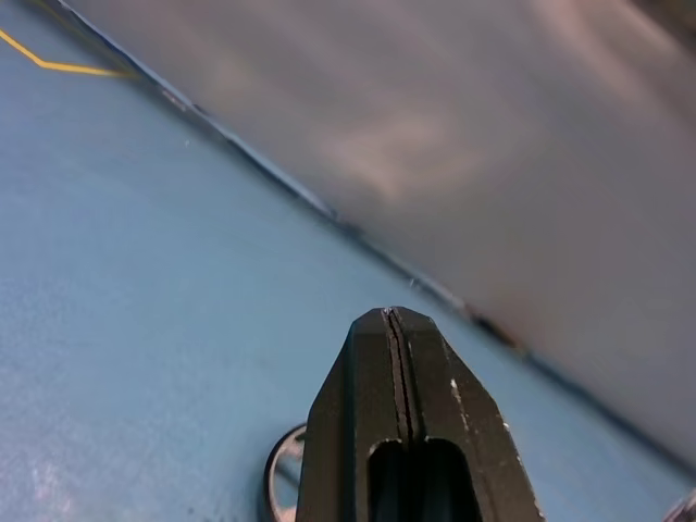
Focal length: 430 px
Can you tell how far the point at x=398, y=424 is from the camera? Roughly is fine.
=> 0.06 metres.
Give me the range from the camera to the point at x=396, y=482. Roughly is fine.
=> 0.06 metres.
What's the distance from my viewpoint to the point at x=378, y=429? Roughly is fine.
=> 0.06 metres.
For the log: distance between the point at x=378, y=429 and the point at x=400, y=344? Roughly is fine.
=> 0.02 metres.
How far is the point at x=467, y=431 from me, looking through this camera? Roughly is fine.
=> 0.06 metres.
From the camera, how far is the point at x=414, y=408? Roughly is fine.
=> 0.07 metres.
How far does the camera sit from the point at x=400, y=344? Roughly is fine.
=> 0.08 metres.
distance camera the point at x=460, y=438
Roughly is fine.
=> 0.06 metres.
